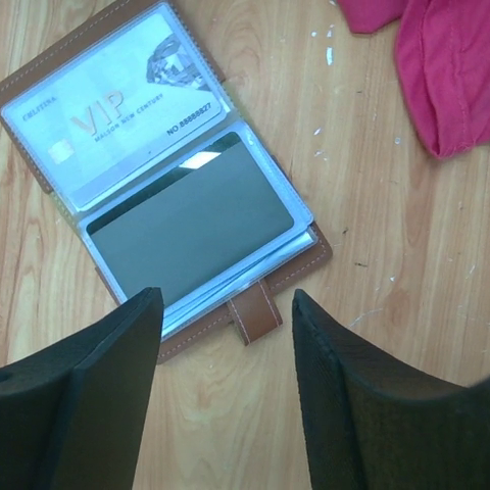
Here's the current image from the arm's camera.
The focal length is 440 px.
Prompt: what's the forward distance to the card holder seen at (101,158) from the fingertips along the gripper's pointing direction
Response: 0.083m along the approach axis.

